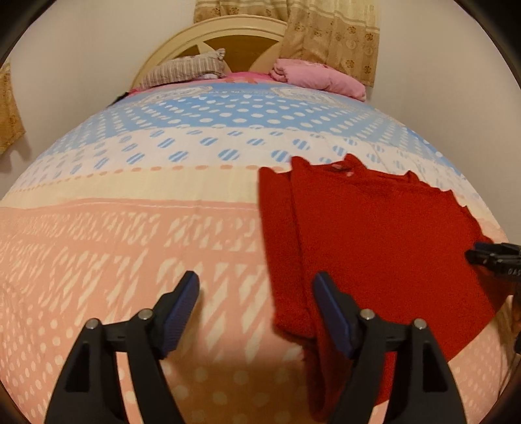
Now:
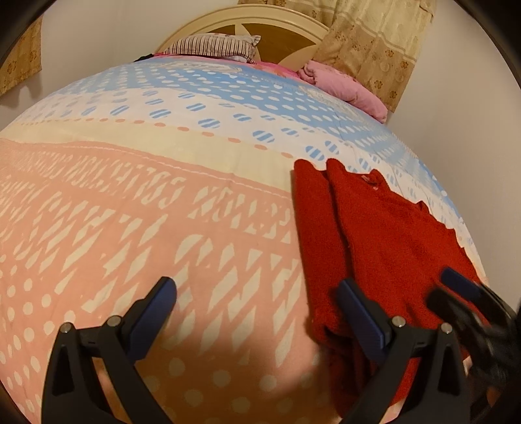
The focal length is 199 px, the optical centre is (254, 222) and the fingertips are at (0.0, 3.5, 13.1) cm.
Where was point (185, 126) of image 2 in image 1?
[157, 165]
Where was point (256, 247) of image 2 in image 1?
[223, 260]
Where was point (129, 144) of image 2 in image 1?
[113, 195]
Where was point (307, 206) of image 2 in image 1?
[269, 213]
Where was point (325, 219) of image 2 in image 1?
[287, 221]
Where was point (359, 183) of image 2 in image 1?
[327, 174]
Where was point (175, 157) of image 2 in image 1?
[150, 197]
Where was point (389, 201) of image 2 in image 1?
[364, 183]
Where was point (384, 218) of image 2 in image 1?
[358, 202]
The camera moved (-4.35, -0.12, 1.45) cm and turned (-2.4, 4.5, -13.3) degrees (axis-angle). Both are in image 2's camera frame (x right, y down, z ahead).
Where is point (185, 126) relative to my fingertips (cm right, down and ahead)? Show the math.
Match in image 1: (157, 165)
Lens distortion: large, but it has little effect on this depth
Without the rotation = (157, 165) rotated by (2.4, -4.5, 13.3) degrees = (153, 129)
Shift in x = 153 - 185 = -32 px
Pixels from centre = 153 - 254 = -101 px
Depth = (focal length · move right - pixels from centre · move ahead) / shift = (199 · (-4.35) - (-101) · 1.45) / (-32) = (-865.65 - (-146.45)) / (-32) = -719.2 / (-32) = 22.5 cm
Right of the camera ≈ -8.9 cm
Down from the camera ≈ -12.5 cm
From the fingertips = (right, down, depth) - fingertips = (-8.9, -12.5, 22.5) - (0.0, 3.5, 13.1) = (-8.9, -16.0, 9.4) cm
Is that point where the fingertips would close? no
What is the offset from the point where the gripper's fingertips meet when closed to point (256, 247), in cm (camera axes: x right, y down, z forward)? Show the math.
Match in image 1: (223, 260)
Lens distortion: small
Without the rotation = (223, 260) rotated by (2.4, -4.5, 13.3) degrees = (200, 242)
Shift in x = 200 - 256 = -56 px
Pixels from centre = 200 - 254 = -54 px
Depth = (focal length · move right - pixels from centre · move ahead) / shift = (199 · (-4.35) - (-54) · 1.45) / (-56) = (-865.65 - (-78.3)) / (-56) = -787.35 / (-56) = 14.1 cm
Right of the camera = (x - centre x) · depth / focal length = (256 - 254) · 14.1 / 199 = 0.1 cm
Down from the camera = (y - centre y) · depth / focal length = (247 - 222) · 14.1 / 199 = 1.8 cm
From the fingertips = (right, down, depth) - fingertips = (0.1, 1.8, 14.1) - (0.0, 3.5, 13.1) = (0.1, -1.7, 1.0) cm
Is that point where the fingertips would close? maybe
